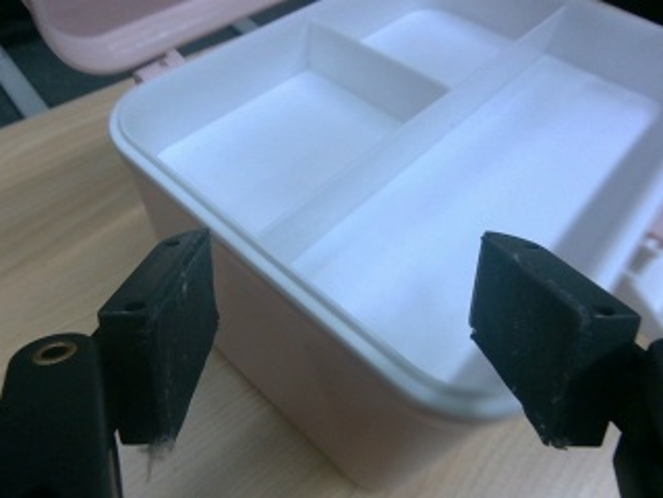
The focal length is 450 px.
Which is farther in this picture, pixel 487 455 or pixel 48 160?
pixel 48 160

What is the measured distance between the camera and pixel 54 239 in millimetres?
269

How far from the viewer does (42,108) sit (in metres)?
1.189

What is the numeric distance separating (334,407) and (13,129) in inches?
12.84

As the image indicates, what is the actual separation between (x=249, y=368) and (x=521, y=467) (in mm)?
137

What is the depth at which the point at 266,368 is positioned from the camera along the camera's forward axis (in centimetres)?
19.2

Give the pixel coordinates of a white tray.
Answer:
(446, 198)

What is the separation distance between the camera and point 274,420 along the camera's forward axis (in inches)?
8.61

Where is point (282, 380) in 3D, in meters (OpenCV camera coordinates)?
(-0.020, 0.054, 0.185)

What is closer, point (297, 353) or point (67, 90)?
point (297, 353)

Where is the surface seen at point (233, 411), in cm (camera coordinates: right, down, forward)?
(-4.9, 8.1, 22.0)

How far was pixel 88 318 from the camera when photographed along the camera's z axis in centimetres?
24.0

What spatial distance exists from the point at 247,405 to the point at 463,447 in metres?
0.107

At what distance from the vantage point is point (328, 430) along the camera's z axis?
0.183 metres

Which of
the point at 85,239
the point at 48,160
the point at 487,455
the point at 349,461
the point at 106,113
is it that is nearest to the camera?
the point at 349,461

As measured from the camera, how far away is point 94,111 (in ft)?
1.131

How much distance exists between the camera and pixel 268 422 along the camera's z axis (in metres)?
0.218

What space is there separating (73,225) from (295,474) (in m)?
0.203
